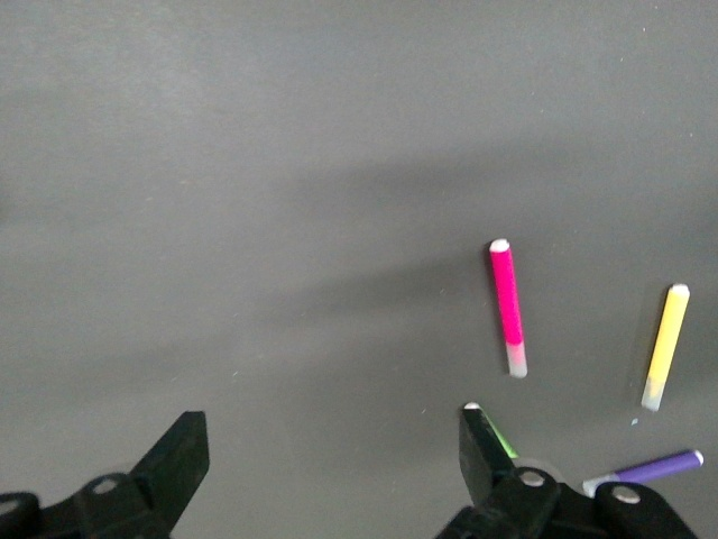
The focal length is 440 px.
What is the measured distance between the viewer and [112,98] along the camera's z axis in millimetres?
288

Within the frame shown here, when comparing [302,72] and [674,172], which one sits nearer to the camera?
[302,72]

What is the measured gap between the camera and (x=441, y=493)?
45.1 centimetres

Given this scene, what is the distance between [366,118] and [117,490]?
0.273 meters

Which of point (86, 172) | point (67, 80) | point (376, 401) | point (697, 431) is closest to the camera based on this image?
point (67, 80)

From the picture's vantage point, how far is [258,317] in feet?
1.169

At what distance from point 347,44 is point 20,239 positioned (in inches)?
10.70

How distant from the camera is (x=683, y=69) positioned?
329 millimetres

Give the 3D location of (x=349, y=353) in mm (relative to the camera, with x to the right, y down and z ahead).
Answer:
(-11, 68, 379)

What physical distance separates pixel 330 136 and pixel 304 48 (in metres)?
0.059

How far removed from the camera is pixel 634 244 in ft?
1.233

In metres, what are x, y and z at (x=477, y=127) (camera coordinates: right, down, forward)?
(0.086, -0.110, 0.325)

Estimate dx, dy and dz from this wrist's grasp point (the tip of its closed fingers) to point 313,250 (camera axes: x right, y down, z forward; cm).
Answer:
(-2.8, -8.1, 17.8)

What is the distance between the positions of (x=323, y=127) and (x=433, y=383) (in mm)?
243

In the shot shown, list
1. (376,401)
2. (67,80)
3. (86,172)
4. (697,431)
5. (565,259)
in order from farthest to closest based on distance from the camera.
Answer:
1. (697,431)
2. (376,401)
3. (565,259)
4. (86,172)
5. (67,80)

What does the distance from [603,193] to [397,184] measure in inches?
6.81

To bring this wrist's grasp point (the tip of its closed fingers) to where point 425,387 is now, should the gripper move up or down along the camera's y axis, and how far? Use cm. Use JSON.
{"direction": "down", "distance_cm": 4.3}

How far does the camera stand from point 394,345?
38.2 cm

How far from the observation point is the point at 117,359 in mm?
354

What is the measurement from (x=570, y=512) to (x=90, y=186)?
338mm

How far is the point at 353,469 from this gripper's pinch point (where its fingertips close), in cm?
29.2

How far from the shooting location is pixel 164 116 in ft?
0.970

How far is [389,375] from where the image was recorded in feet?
1.286

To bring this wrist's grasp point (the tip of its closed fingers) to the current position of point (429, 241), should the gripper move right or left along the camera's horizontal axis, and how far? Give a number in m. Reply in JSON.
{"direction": "right", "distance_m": 0.064}

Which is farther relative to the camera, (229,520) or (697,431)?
(697,431)

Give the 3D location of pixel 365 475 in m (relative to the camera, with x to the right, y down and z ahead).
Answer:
(0.003, 0.199, 0.430)

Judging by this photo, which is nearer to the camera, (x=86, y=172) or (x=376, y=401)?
(x=86, y=172)
